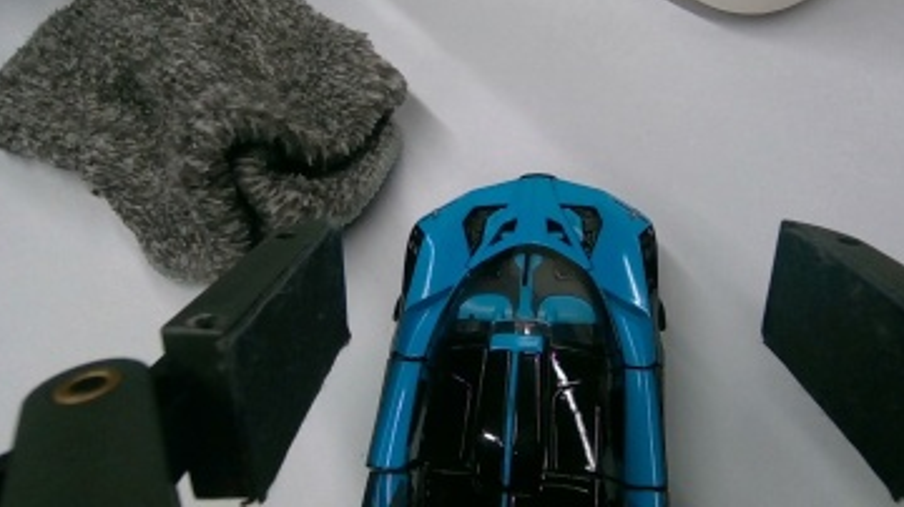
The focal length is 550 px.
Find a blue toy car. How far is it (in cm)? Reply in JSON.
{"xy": [523, 357], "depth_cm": 12.1}
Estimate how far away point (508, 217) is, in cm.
15.8
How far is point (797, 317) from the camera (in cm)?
9.3
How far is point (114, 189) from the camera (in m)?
0.190
